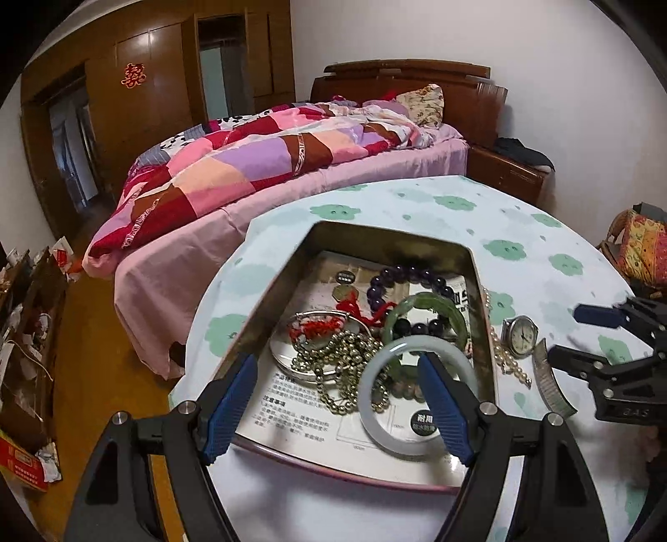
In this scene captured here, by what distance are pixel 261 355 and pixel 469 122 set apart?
1.855 metres

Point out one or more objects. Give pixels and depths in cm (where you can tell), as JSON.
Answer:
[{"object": "dark green stone bangle", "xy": [425, 311]}, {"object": "pale grey-white round stone bangle", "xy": [411, 396]}, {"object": "red knotted cord ornament", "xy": [319, 327]}, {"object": "printed paper sheet", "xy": [292, 411], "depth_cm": 14.7}, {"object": "purple bead bracelet", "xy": [411, 277]}, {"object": "open rectangular metal tin", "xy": [467, 295], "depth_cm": 20.6}]

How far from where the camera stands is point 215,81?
2.482 meters

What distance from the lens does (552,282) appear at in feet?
0.760

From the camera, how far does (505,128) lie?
4.189ft

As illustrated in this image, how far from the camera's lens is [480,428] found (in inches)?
2.46

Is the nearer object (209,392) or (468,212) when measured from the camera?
(209,392)

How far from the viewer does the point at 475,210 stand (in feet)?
1.120

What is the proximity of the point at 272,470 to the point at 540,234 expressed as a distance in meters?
0.440

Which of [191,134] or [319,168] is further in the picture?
[191,134]

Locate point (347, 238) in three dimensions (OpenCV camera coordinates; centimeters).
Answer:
(1.0, -4.7, 24.4)

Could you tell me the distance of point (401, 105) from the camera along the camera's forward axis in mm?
1386

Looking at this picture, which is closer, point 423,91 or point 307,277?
point 307,277

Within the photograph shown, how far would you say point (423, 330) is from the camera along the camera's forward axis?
0.183 m

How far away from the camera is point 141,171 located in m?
1.022

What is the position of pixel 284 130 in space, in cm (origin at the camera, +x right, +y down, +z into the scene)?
(-23.6, -70.8, 98.8)

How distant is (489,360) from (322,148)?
965mm

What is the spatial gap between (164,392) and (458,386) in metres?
1.034
